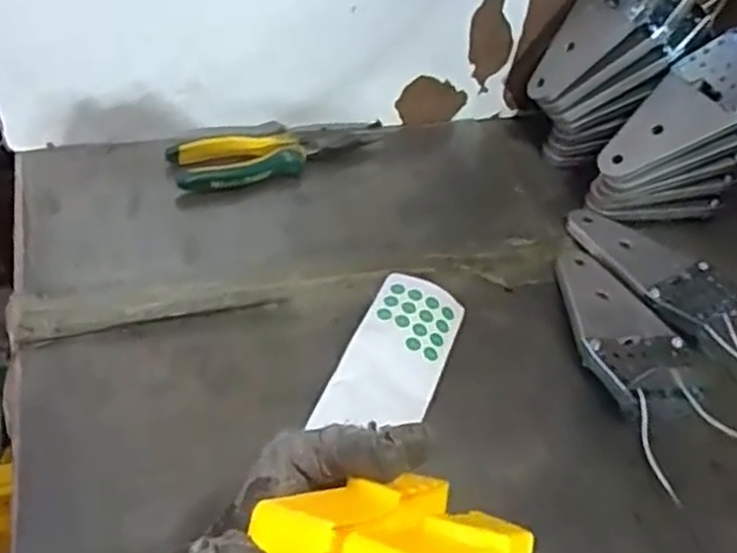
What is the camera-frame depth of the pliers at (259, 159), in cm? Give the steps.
Edges: (167, 150), (380, 131)
Actual size parallel to the image plane ≈ 18.0 cm
Size in the image = √((380 − 167)² + (150 − 131)²) = 214 px
Focal length ≈ 710 px
Distance = focal length × actual size / size in the image = 710 × 18.0 / 214 = 59.7 cm
